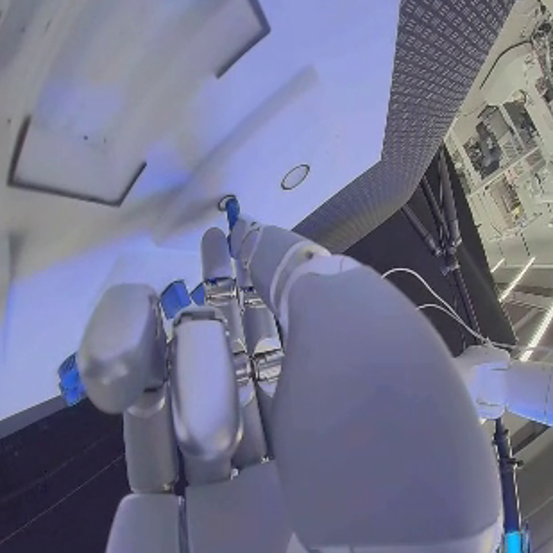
<question>Give me the depth of the point at (x=301, y=119).</question>
<answer>12.1 cm.</answer>
<question>Which is at a greater distance from the camera, the point at (x=460, y=210) or the point at (x=101, y=219)?</question>
<answer>The point at (x=460, y=210).</answer>
<question>How far away does the point at (x=197, y=135) sit from the point where this was shot?</question>
<answer>9.0 cm.</answer>
<question>Does the point at (x=212, y=151) or the point at (x=382, y=203) sit farther from the camera?</question>
<answer>The point at (x=382, y=203).</answer>
<question>What distance separates the point at (x=215, y=88) from the camera?</question>
<answer>7.6 cm.</answer>
<question>Calculate the distance from the point at (x=197, y=135) to the point at (x=382, y=203).</question>
<answer>40.0 cm.</answer>
<question>How far is the point at (x=460, y=210) located from the point at (x=212, y=151)?</question>
<answer>147.4 cm.</answer>
<question>Find the distance between the point at (x=215, y=88) and the point at (x=101, y=219).</question>
<answer>6.7 cm.</answer>
